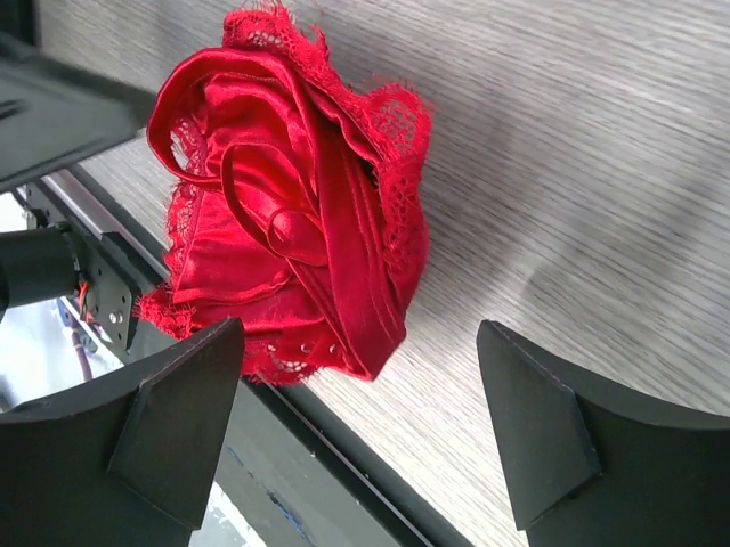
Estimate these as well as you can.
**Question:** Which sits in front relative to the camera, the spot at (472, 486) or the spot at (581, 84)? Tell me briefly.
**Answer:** The spot at (581, 84).

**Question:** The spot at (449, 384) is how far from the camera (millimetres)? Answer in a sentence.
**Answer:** The camera is 201mm from the spot at (449, 384).

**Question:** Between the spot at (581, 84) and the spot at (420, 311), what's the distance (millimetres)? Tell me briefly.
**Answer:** About 108mm.

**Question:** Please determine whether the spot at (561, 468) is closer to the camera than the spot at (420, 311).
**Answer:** yes

